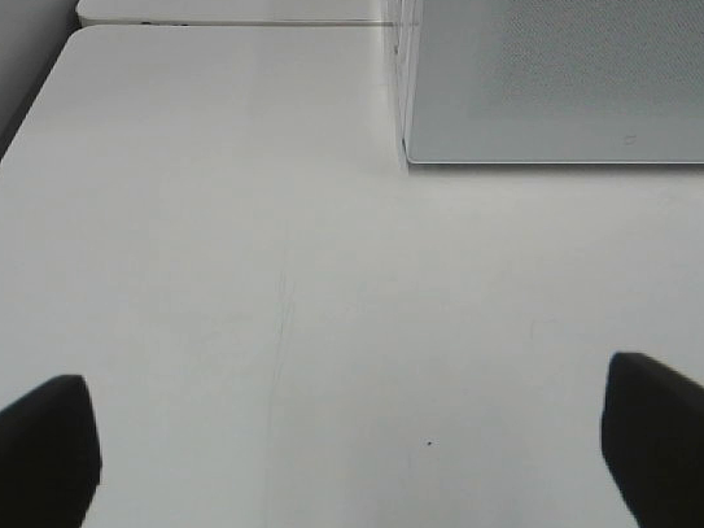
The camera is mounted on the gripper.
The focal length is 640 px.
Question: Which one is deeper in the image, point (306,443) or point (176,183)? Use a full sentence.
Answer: Seen from the camera, of point (176,183) and point (306,443) the further one is point (176,183).

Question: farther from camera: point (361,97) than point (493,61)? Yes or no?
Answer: yes

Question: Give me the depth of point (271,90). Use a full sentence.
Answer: Relative to the camera, point (271,90) sits at a depth of 615 millimeters.

